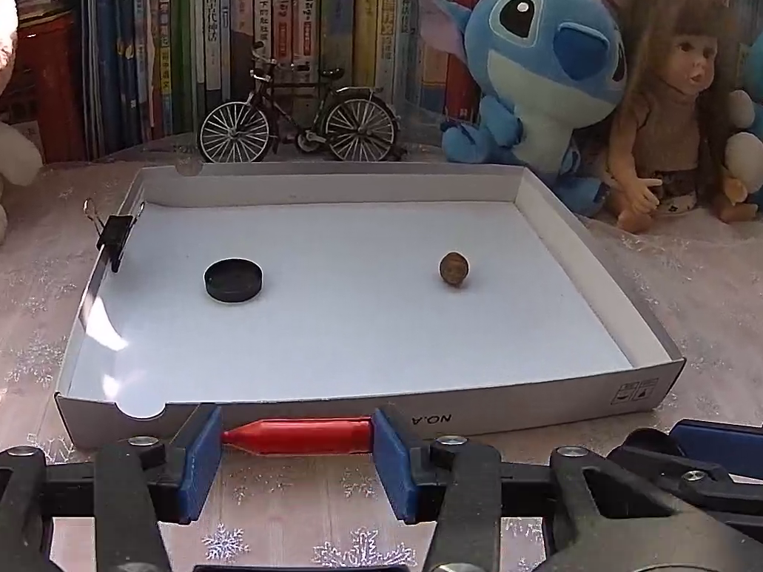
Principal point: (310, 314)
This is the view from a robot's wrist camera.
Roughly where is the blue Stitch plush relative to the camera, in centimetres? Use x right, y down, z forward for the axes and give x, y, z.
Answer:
(17.6, -16.1, 36.8)
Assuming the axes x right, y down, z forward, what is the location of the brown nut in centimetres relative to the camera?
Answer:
(9.3, -1.0, 32.4)
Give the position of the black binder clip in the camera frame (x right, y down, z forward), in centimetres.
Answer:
(-10.7, -2.9, 31.0)
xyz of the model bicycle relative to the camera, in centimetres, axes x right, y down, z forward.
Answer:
(-0.3, -14.1, 48.0)
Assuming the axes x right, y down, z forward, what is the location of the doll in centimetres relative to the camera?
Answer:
(33.6, -15.4, 40.2)
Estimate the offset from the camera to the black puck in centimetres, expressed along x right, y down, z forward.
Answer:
(-3.8, -0.1, 31.8)
